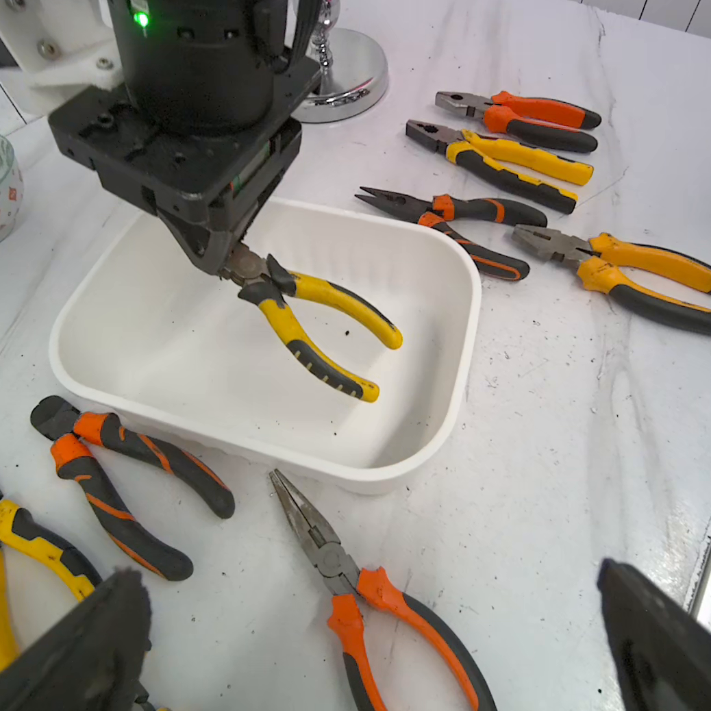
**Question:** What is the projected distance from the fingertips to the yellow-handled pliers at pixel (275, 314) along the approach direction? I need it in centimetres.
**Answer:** 14.7 cm.

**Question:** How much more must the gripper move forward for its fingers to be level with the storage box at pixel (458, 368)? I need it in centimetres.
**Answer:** 14.6 cm.

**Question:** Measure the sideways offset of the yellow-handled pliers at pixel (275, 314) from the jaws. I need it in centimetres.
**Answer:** Left by 4.3 cm.

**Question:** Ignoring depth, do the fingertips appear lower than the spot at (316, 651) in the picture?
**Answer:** No.

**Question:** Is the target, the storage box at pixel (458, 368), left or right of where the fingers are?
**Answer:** Right.

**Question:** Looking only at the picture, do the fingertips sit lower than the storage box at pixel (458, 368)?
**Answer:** Yes.

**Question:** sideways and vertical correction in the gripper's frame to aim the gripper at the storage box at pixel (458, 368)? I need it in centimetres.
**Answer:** Right by 5.2 cm, then down by 4.2 cm.

